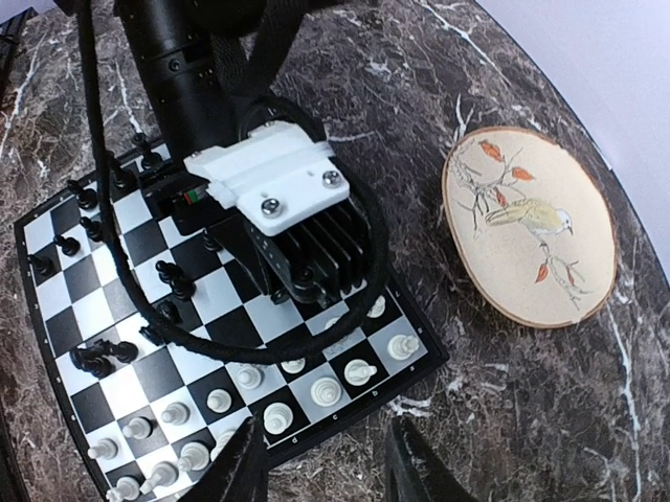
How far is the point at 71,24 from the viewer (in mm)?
368

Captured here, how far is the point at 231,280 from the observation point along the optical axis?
0.249 meters

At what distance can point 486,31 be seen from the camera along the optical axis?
0.407m

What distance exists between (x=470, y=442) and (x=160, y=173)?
0.286 m

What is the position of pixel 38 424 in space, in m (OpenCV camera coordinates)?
(-0.240, 0.144, 0.209)

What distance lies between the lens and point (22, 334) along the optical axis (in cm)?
23.2

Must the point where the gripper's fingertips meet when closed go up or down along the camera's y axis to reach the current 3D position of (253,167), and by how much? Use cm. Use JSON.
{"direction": "up", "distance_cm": 8.4}

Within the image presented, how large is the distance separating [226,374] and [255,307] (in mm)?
51

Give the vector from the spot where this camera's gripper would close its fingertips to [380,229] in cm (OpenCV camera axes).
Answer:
(1.9, -6.0, 2.9)

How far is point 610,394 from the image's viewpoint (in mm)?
253

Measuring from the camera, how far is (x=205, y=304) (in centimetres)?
24.2

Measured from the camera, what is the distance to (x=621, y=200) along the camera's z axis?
1.084 ft

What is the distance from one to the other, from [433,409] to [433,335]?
5.8cm

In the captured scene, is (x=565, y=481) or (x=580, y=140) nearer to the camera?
(x=565, y=481)

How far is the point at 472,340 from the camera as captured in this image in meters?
0.265

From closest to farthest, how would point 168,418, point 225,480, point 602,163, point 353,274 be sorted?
point 225,480
point 353,274
point 168,418
point 602,163

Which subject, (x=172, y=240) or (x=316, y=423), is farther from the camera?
(x=172, y=240)

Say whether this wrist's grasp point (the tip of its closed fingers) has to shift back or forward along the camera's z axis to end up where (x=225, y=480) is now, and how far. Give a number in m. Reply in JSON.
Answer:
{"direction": "back", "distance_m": 0.031}

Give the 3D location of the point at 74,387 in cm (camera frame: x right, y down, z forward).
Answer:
(-18.8, 10.2, 21.1)

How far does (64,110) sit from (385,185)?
364 millimetres

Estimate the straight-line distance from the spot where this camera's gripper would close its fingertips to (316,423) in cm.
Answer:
14.2

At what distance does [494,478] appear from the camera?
0.227 m

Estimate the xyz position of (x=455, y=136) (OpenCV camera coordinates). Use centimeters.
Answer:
(13.1, -11.5, 33.0)

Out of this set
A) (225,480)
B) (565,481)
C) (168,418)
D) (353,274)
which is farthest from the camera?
(565,481)

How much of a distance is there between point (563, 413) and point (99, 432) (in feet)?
1.235

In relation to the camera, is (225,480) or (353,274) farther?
(353,274)

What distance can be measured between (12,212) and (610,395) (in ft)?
2.042
